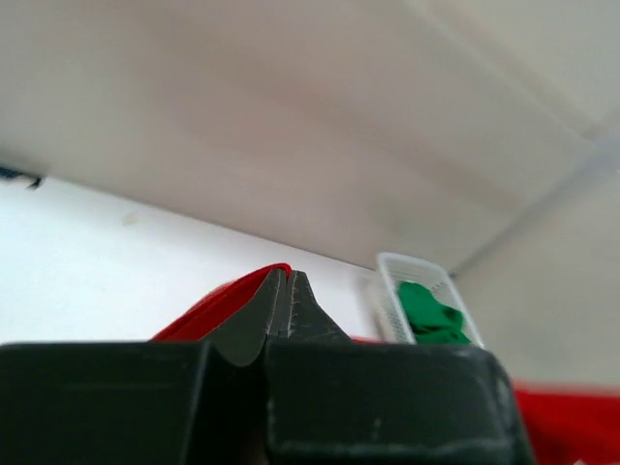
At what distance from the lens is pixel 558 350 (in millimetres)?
852

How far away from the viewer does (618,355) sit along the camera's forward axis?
756 millimetres

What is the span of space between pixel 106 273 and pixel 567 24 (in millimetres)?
866

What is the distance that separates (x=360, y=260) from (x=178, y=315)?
0.51m

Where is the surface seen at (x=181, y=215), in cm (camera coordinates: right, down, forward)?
(-25.5, -4.3, 80.0)

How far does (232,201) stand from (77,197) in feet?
0.93

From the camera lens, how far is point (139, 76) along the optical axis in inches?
22.71

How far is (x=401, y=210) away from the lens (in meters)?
0.89

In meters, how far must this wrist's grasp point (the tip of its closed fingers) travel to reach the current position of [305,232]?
0.75

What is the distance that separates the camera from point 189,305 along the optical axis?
67.8 centimetres

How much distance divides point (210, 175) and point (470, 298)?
0.80 m

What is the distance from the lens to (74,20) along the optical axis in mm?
511

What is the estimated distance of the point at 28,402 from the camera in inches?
1.23

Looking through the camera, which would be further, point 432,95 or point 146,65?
point 432,95

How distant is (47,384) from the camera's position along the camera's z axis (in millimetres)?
32

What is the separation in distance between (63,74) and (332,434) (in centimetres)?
68.9

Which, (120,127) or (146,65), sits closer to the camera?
(146,65)

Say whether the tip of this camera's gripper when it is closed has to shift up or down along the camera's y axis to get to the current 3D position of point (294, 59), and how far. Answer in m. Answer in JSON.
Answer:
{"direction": "up", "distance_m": 0.293}

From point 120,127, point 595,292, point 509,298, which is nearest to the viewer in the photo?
point 120,127

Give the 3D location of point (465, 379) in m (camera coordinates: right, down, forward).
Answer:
(0.014, 0.012, 0.032)

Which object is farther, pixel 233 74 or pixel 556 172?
pixel 556 172

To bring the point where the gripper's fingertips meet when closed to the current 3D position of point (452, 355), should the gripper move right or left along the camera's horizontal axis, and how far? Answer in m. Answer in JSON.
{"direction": "right", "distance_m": 0.019}

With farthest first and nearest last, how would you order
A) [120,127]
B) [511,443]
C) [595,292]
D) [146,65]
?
1. [595,292]
2. [120,127]
3. [146,65]
4. [511,443]

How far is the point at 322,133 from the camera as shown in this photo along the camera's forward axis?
27.60 inches

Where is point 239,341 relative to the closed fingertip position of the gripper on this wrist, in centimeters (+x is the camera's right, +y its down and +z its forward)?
(-0.8, 0.5, -7.1)

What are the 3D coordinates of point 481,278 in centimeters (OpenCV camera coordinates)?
(50.7, 12.0, 106.9)

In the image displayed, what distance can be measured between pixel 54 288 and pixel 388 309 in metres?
0.67
